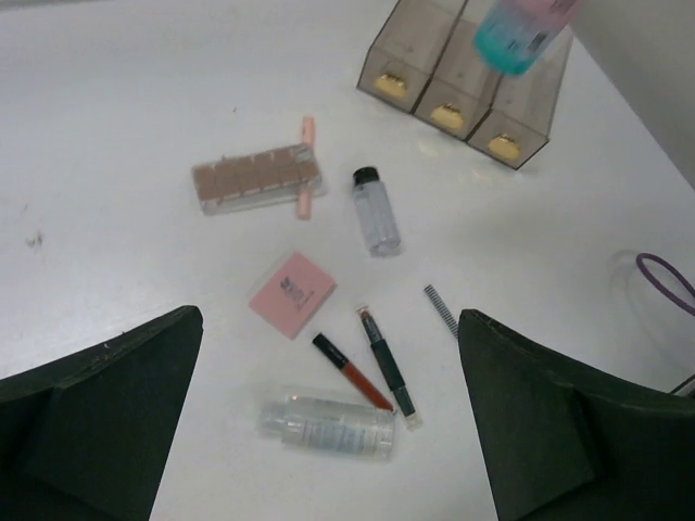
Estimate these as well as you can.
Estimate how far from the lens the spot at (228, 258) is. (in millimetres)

420 mm.

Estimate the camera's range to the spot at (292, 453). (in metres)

0.370 m.

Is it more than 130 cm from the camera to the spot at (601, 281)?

No.

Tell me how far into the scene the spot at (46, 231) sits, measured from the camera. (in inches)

15.4 in.

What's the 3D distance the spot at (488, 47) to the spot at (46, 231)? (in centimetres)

40.5 cm.

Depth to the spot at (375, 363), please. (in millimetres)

416 mm.

